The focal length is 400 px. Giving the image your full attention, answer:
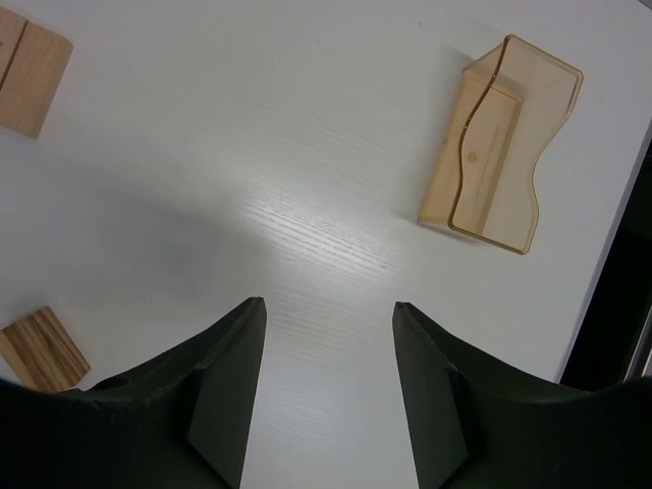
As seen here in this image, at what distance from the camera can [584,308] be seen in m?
0.43

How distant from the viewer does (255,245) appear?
33.9cm

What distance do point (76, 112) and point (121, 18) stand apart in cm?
7.8

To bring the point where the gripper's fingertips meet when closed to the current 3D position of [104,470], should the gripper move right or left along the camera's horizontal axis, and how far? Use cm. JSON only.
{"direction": "left", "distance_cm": 2.6}

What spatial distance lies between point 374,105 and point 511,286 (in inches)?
8.96

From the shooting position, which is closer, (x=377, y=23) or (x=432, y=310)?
(x=377, y=23)

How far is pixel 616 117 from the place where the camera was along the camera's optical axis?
0.42 m

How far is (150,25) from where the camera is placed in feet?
0.99

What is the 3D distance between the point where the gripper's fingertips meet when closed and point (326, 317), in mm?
216

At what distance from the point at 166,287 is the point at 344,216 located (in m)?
0.16

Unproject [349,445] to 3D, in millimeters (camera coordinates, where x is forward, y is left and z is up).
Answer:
(379, -16, -186)

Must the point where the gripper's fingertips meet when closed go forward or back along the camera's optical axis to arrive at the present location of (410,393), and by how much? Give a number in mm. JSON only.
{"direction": "back", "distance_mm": 37}

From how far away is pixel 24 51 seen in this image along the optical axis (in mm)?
275

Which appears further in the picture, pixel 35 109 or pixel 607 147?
pixel 607 147

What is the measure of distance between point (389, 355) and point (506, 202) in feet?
0.62

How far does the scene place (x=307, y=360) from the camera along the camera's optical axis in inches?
14.18

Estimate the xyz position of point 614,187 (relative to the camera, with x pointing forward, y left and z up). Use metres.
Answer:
(0.431, -0.306, 0.067)

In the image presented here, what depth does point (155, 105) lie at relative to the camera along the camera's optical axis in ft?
1.01

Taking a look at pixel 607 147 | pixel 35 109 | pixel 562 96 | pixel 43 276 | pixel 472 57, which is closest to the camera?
pixel 35 109

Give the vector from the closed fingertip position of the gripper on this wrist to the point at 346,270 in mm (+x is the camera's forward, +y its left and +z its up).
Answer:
(213, -15, 3)

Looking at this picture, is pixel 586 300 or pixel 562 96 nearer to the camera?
pixel 562 96

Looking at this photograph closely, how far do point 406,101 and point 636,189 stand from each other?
288 millimetres

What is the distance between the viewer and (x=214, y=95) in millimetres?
320

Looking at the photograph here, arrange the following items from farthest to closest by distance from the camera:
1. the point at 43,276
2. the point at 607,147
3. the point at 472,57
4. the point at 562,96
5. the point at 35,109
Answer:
the point at 607,147
the point at 472,57
the point at 562,96
the point at 43,276
the point at 35,109

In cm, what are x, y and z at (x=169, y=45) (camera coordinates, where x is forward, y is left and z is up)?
(30.8, 12.7, 15.8)

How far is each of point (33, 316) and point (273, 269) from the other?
17.7cm

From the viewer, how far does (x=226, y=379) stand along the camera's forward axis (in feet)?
0.30
